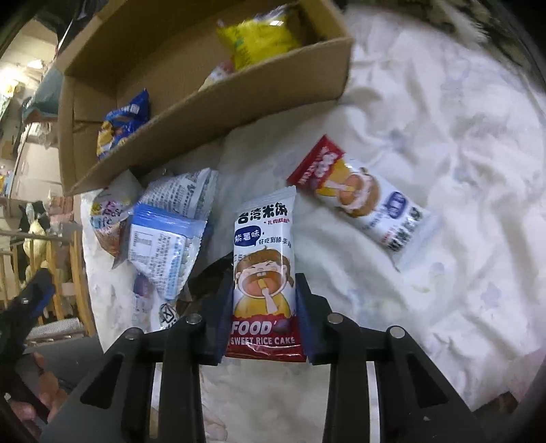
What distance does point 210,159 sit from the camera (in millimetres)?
178

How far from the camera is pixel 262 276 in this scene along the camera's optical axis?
106 mm

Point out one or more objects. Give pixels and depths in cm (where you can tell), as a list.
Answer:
- yellow bag [259,37]
- red-and-white snack packet [361,197]: 11.8 cm
- sweet rice cake packet [263,258]: 11.1 cm
- blue-and-white pack [163,248]: 12.9 cm
- cardboard box [212,102]: 10.2 cm
- blue bag [123,125]: 17.9 cm

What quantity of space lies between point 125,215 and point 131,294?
0.101 metres

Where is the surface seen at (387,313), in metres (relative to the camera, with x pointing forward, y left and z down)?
(0.112, -0.080, 0.057)

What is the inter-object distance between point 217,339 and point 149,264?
0.278 ft

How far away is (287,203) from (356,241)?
0.050 metres

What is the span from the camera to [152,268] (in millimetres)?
126

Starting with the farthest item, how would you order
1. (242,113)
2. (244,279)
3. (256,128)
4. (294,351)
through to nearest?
(256,128) → (242,113) → (244,279) → (294,351)

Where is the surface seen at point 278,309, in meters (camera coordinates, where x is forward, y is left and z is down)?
(0.096, -0.007, 0.040)

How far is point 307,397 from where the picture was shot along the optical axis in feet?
0.412

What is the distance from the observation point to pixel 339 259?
0.428ft

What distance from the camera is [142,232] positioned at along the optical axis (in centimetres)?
13.1

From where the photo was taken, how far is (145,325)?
7.84 inches

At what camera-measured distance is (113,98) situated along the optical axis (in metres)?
0.207

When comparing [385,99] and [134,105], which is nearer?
[385,99]

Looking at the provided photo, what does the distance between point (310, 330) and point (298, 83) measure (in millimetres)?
132
